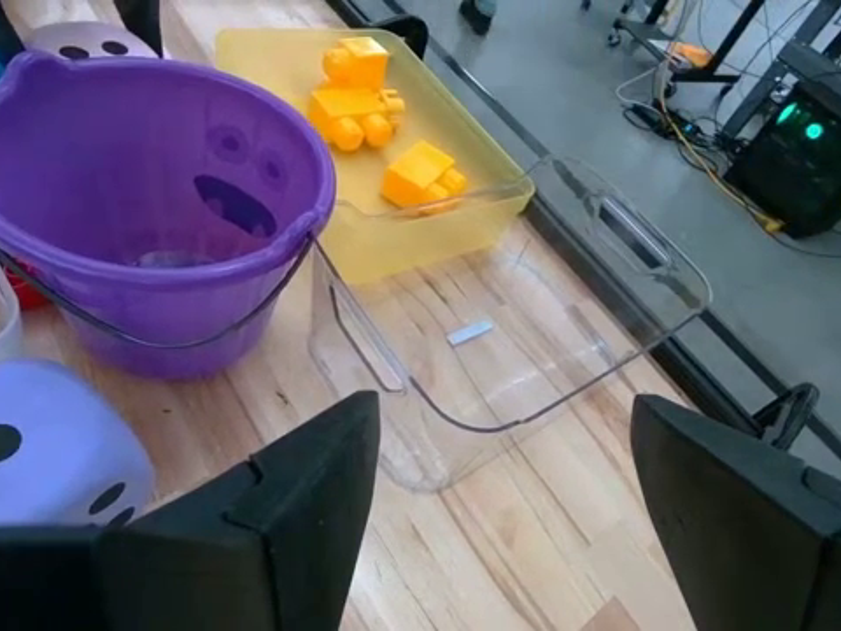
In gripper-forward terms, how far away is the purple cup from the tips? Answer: For the fingertips to be even with the purple cup, the arm must advance 26.4 centimetres.
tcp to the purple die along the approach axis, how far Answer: Measured along the approach axis, the fingertips are short of the purple die by 9.7 centimetres.
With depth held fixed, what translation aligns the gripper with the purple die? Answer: For the TCP to aim directly at the purple die, the required in-plane correction is 18.5 centimetres to the left and 7.5 centimetres down.
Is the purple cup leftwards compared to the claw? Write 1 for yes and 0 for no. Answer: 1
